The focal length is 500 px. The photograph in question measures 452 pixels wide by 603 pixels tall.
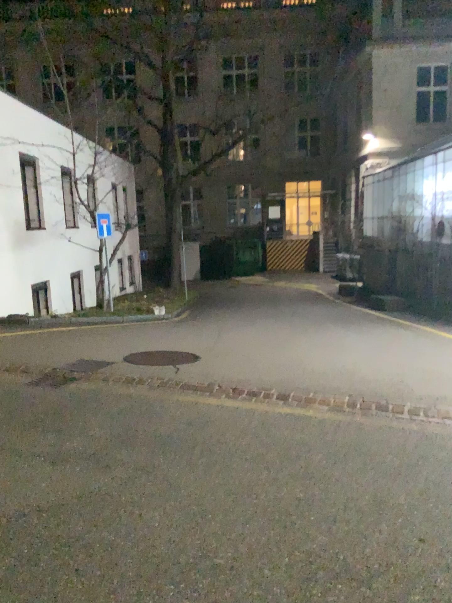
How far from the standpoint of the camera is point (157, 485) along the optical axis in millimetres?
3160

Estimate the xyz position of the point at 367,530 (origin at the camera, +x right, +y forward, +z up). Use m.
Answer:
(0.77, 2.70, -1.27)

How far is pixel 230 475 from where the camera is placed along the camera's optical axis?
3.28 m

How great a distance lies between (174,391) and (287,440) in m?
1.50

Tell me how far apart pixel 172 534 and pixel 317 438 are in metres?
1.61

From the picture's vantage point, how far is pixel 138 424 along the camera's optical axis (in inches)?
164

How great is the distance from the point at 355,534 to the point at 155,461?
1447 mm

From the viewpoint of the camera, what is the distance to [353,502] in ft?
9.77

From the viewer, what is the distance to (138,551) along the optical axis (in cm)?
252

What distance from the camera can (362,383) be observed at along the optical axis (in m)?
4.99

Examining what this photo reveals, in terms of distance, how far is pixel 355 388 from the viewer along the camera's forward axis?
4883mm

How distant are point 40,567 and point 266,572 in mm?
1086

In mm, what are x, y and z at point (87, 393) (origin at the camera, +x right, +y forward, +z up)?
(-1346, 4859, -961)

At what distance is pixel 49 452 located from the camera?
11.8ft

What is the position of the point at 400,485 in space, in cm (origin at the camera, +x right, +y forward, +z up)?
(112, 317, -121)

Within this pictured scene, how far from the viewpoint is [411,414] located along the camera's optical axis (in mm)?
4289
